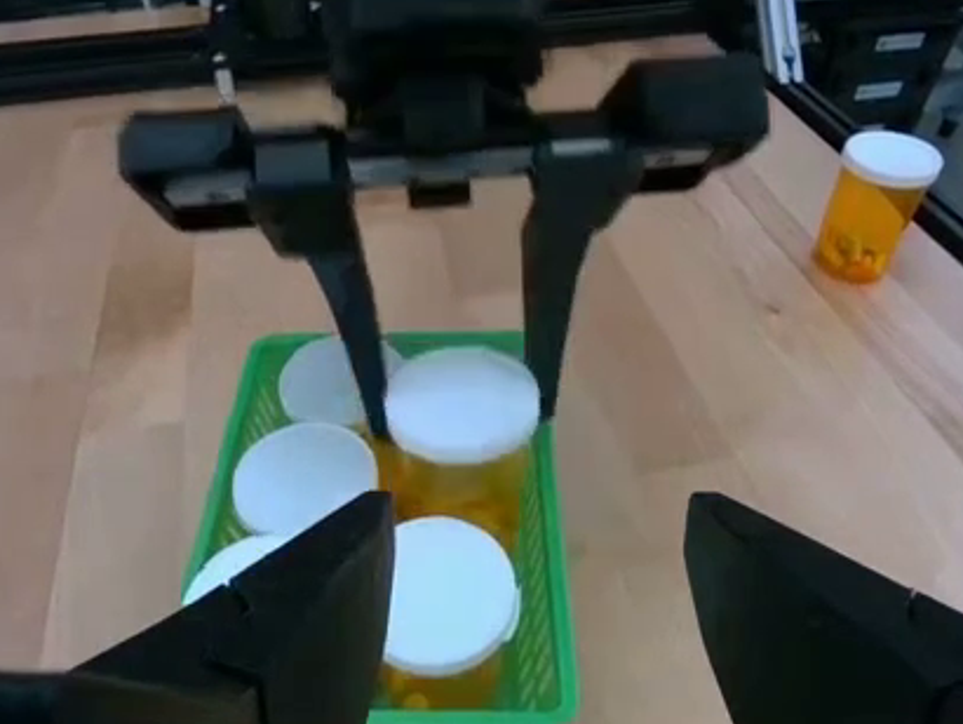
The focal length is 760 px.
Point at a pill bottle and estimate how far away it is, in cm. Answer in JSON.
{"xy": [456, 598], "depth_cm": 20.8}
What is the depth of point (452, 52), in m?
0.207
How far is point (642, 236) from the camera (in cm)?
44.6
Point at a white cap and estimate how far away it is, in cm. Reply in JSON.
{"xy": [461, 391], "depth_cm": 22.5}
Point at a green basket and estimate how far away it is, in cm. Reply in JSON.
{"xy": [534, 708], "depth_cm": 21.1}
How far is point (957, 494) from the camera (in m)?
0.313
